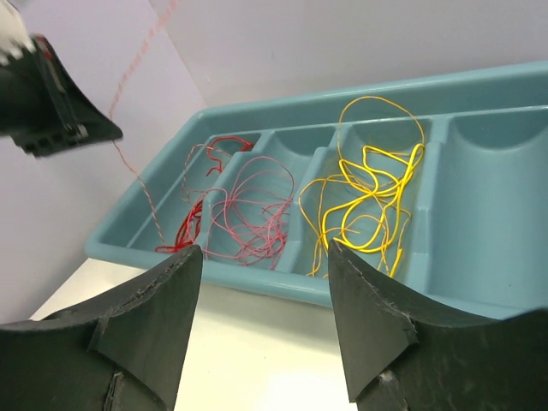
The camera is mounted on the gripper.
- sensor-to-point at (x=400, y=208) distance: 36.5 cm
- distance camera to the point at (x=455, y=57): 38.5 cm
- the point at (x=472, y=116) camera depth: 37.6 cm
